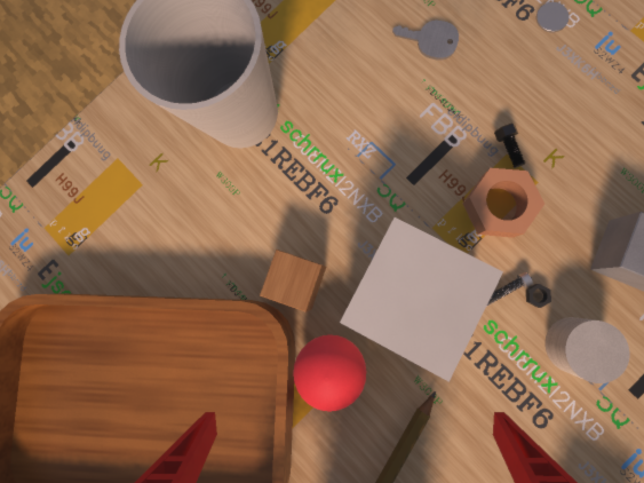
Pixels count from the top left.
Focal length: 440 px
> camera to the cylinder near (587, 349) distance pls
About 24.0 cm.
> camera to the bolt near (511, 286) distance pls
About 26.9 cm.
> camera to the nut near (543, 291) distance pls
About 26.9 cm.
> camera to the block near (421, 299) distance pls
About 22.1 cm.
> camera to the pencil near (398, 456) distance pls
About 26.4 cm.
